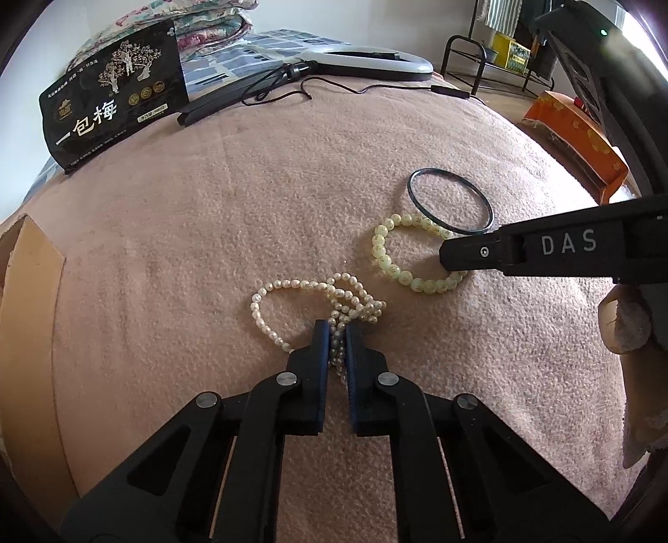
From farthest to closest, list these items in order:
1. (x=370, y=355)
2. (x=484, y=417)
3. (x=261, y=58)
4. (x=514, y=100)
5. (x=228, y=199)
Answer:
1. (x=514, y=100)
2. (x=261, y=58)
3. (x=228, y=199)
4. (x=370, y=355)
5. (x=484, y=417)

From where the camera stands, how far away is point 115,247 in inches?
5.71

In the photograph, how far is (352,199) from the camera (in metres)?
0.170

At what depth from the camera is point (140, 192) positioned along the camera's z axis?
0.177 metres

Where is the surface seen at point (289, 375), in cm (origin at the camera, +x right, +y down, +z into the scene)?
(-1.5, 3.7, 7.9)

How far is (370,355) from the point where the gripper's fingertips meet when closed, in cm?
3.7

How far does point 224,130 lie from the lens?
22.8 cm

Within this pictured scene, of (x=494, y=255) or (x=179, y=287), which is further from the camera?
(x=179, y=287)

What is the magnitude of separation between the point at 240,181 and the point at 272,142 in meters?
0.059

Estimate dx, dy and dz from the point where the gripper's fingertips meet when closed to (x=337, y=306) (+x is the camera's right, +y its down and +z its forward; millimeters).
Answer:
(2, -13, -2)

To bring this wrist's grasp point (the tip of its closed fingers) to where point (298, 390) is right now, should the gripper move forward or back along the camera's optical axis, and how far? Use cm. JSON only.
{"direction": "back", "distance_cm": 5.5}

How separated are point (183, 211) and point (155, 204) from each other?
36 mm

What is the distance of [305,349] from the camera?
99 millimetres

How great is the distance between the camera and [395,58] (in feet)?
1.289

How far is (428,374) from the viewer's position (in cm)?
11.1

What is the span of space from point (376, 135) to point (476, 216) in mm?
122

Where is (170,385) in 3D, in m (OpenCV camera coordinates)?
(-0.084, 0.062, 0.101)

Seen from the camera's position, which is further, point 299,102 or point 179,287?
point 299,102

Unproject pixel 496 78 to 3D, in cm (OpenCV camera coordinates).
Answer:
(151.4, -172.9, 157.0)

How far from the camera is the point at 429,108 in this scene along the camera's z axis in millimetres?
274

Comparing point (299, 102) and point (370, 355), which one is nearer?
point (370, 355)

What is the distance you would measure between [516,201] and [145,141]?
1.351 ft

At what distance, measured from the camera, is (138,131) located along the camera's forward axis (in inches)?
9.80

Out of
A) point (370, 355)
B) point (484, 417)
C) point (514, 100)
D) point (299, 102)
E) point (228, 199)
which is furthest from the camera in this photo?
point (514, 100)

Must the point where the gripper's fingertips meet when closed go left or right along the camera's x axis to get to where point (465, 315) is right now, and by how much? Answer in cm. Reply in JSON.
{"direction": "right", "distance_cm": 7.3}

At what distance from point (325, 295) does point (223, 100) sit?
284 millimetres

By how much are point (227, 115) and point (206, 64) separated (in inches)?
21.52
